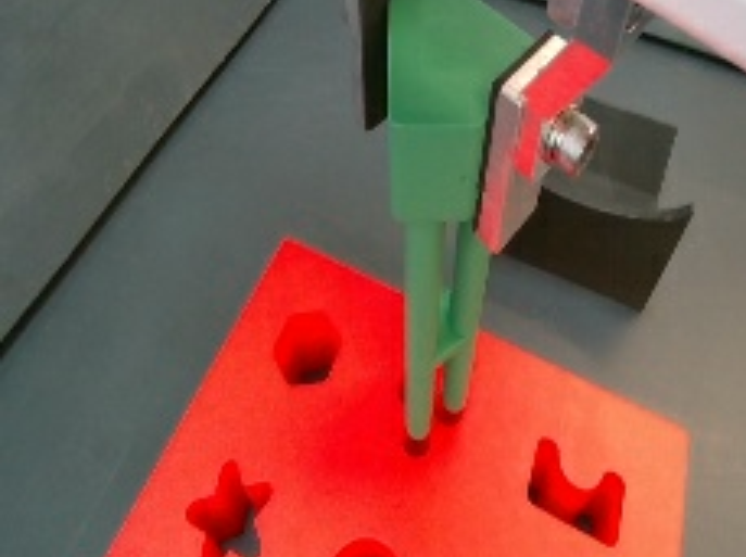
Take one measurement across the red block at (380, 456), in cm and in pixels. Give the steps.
Physical span ≈ 24.5 cm
Opposite edges: (161, 456), (685, 456)
Span in pixels = 685 - 161 = 524 px
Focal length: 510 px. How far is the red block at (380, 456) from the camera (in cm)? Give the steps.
Depth = focal length * physical span / span in pixels = 510 * 24.5 / 524 = 23.8 cm
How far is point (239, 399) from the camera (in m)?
0.249
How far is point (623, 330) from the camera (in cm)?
32.5
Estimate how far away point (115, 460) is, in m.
0.284
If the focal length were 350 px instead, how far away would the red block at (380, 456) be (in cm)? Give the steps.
Depth = focal length * physical span / span in pixels = 350 * 24.5 / 524 = 16.4 cm
